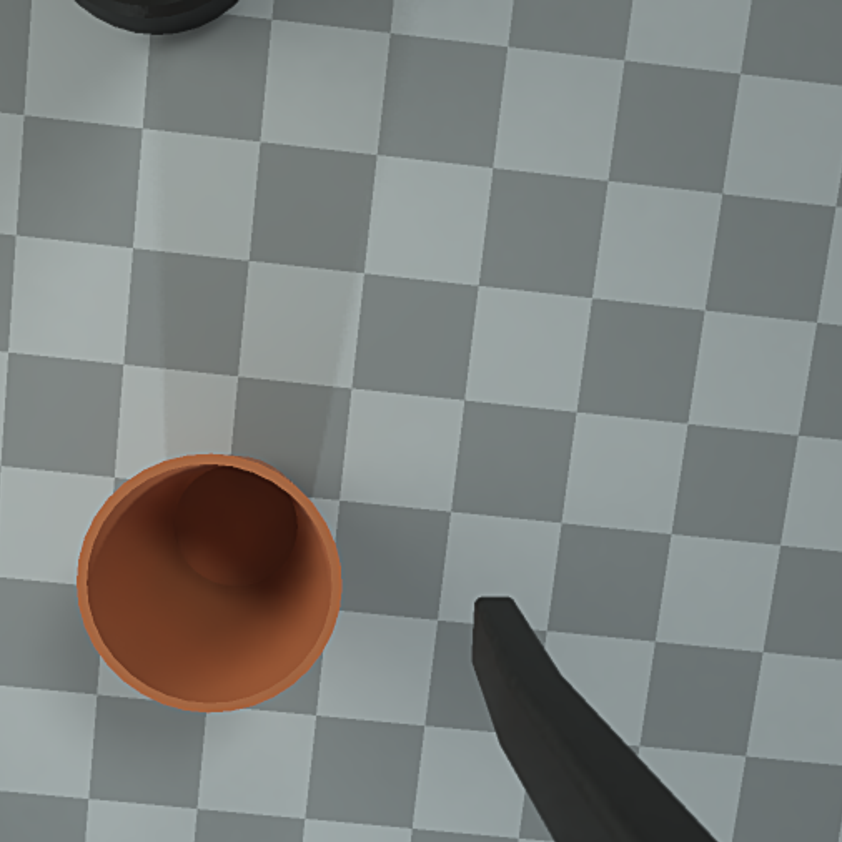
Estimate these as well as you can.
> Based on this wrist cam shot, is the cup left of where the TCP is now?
yes
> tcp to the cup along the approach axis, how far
Around 17.2 centimetres to go.
